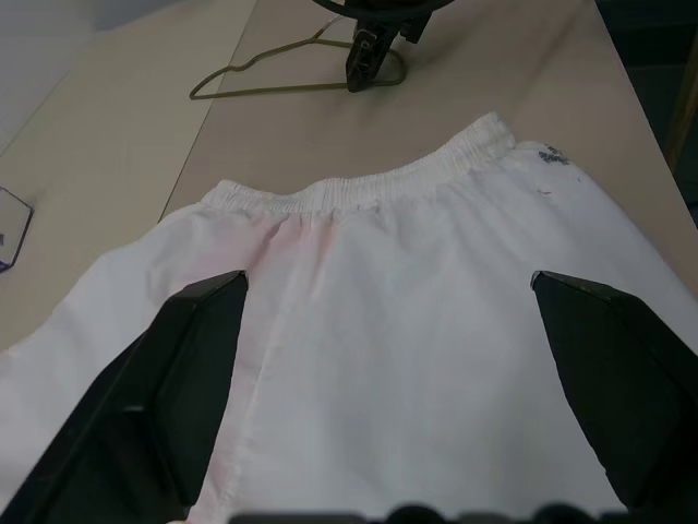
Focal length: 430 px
The spot at pixel 518,104 sits 30.3 cm from the camera.
Between the spot at pixel 316,127 and the spot at pixel 328,471, the one closer to the camera is the spot at pixel 328,471.
The spot at pixel 93,271 appears at a camera distance of 32.7 cm.
The camera sees the spot at pixel 524,225 at a depth of 23.8 cm.
The distance separating the spot at pixel 93,271 and the spot at pixel 518,104 is roughly 34.0 cm.
